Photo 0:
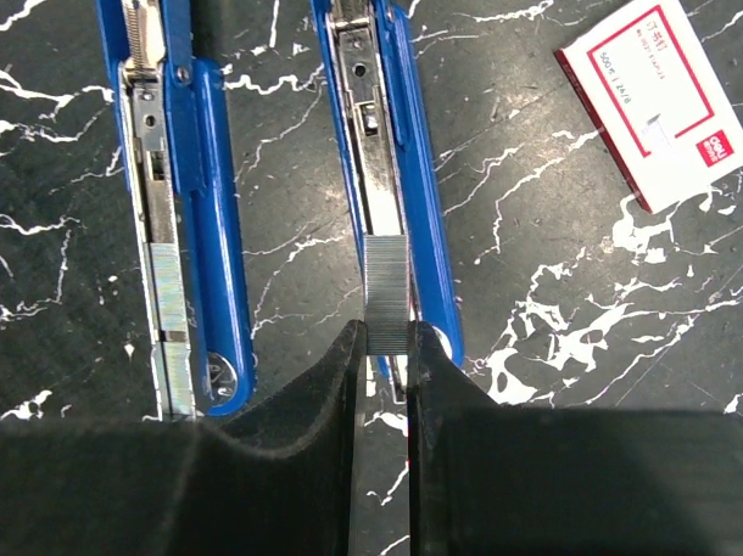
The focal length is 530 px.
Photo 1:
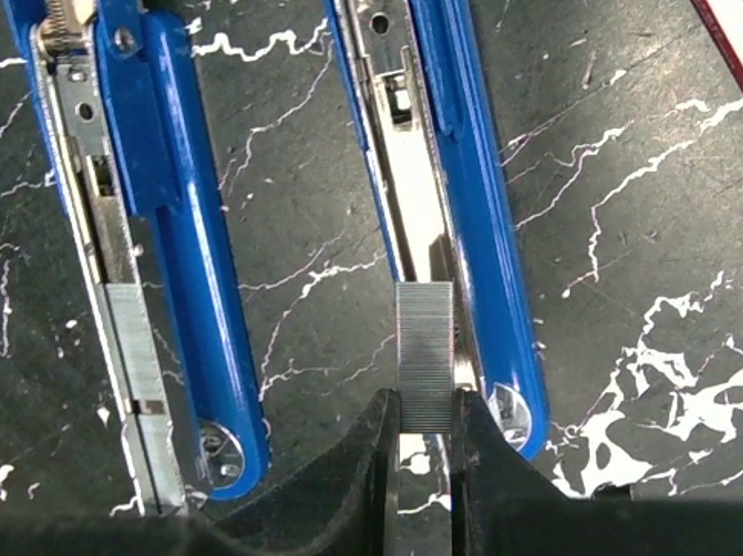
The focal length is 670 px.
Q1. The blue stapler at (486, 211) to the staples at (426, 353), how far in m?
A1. Just about 0.047m.

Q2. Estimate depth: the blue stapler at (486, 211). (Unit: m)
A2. Around 0.171m.

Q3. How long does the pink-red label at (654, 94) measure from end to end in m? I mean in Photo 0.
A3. It's 0.069m long.

